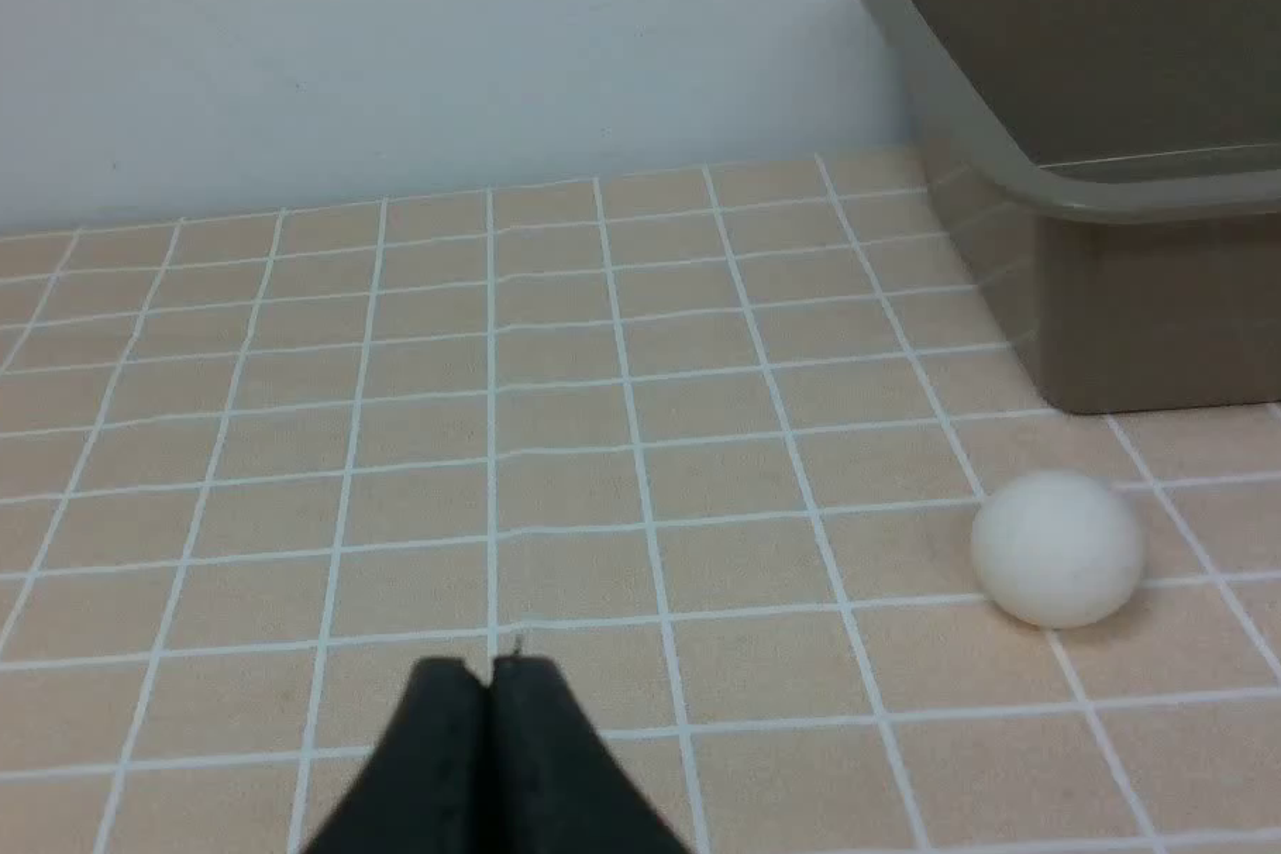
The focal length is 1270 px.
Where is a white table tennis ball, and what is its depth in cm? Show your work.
Location: (1057, 534)
Edges: (1057, 471), (1057, 627)
Span in the image = 627 - 471 = 156 px
Physical span ≈ 4.0 cm
Distance = focal length × physical span / span in the image = 1270 × 4.0 / 156 = 32.6 cm
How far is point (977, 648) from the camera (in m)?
0.33
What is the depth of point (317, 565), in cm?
38.4
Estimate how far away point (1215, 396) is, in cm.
38.9
